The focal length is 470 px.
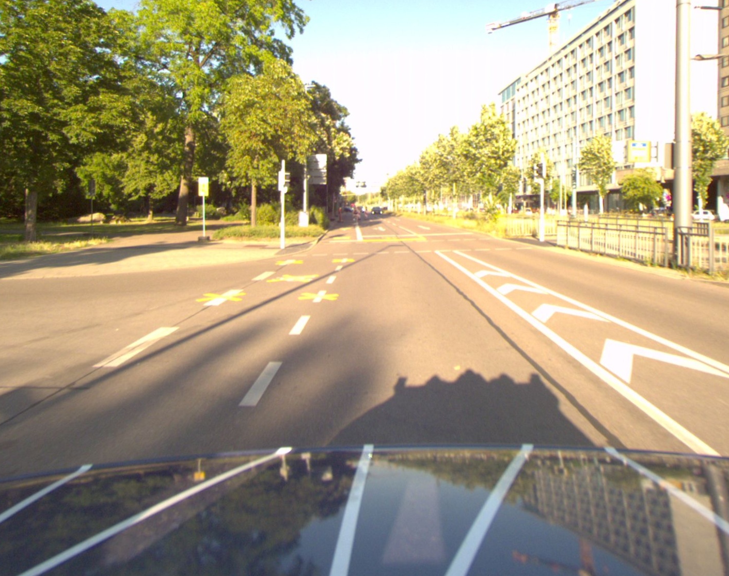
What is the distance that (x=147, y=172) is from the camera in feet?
135

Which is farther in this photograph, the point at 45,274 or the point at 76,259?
the point at 76,259

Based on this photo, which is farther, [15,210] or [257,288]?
[15,210]

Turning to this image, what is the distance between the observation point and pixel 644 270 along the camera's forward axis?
1116 cm

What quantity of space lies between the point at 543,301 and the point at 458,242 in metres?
12.3

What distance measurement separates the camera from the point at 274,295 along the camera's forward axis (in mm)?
9056

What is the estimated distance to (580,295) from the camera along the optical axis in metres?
8.60

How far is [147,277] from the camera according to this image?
12034mm

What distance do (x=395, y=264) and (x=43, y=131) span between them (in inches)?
585

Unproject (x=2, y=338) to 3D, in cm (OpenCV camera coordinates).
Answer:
(-475, 62, 642)

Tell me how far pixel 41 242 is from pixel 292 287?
16518 millimetres

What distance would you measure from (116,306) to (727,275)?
11.2m

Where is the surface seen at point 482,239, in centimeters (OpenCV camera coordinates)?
(545, -228, 2147)

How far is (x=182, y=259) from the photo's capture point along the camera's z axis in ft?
50.9

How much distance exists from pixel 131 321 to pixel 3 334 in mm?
1547

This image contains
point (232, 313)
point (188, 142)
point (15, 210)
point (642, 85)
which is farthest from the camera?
point (642, 85)

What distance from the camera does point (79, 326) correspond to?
6.92m

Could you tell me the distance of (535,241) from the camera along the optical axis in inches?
770

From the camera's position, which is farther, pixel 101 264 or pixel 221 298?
pixel 101 264

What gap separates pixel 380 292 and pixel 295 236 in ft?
46.8

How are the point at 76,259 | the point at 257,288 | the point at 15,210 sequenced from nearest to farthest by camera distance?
the point at 257,288, the point at 76,259, the point at 15,210

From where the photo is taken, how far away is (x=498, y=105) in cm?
2568

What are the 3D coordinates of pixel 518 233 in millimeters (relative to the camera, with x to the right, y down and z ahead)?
(7099, -2545, 21408)
